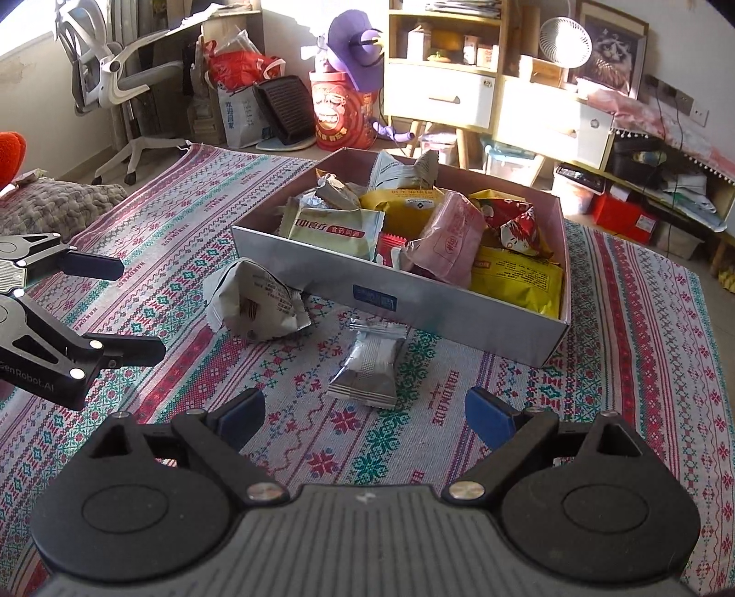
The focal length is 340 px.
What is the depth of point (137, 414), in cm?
18.5
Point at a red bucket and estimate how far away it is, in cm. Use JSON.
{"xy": [343, 110], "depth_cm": 117.0}
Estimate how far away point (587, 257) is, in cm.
29.9
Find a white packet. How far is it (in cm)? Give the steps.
Pixel: (243, 297)
Edges: (235, 260), (266, 340)
Apparent size = sqrt((266 - 235)^2 + (340 - 260)^2) = 86 px
Physical size: about 5.6 cm
Depth = focal length * physical size / apparent size = 340 * 5.6 / 86 = 22.1 cm
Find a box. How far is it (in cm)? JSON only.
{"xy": [501, 328], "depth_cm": 20.1}
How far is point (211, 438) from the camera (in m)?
0.072
